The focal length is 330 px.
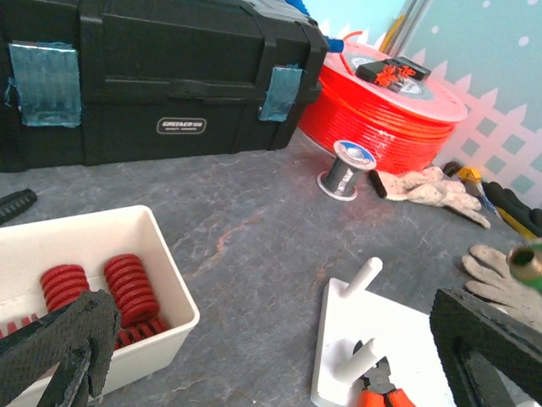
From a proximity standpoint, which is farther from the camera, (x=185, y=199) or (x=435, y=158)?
(x=435, y=158)

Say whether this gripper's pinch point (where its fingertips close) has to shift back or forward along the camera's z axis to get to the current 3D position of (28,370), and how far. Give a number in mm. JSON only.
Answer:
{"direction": "back", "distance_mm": 31}

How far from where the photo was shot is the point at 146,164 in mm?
413

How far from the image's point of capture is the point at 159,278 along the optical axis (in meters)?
0.251

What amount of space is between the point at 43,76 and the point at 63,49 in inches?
1.13

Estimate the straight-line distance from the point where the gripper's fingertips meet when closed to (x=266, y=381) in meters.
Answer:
0.198

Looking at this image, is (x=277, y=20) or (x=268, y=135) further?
(x=268, y=135)

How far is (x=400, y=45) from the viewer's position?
77.5 centimetres

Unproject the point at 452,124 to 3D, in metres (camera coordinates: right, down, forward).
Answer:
(0.301, -0.141, 0.558)

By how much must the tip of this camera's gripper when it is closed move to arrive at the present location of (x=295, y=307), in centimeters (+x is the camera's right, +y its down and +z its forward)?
(1.8, 6.4, 22.8)

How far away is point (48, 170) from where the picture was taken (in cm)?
35.6

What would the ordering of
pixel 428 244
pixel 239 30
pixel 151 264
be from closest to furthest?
pixel 151 264
pixel 239 30
pixel 428 244

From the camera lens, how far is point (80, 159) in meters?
0.367

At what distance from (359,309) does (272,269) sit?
0.097 metres

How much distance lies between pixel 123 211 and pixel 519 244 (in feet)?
2.001

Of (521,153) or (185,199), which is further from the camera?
(521,153)

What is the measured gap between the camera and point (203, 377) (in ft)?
0.820

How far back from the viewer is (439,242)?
481mm

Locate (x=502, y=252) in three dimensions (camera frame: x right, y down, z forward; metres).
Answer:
(0.357, 0.071, 0.515)

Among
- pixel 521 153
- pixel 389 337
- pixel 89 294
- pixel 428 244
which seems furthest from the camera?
pixel 521 153

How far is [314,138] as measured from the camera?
58.4 cm

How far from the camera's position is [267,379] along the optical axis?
264mm

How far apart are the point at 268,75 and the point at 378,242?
0.256 metres

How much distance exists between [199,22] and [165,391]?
33.1 centimetres

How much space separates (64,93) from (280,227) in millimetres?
257

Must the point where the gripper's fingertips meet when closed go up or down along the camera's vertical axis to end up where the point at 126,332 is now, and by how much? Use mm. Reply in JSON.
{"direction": "down", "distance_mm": 55}

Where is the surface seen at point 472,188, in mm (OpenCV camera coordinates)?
(386, -37, 644)
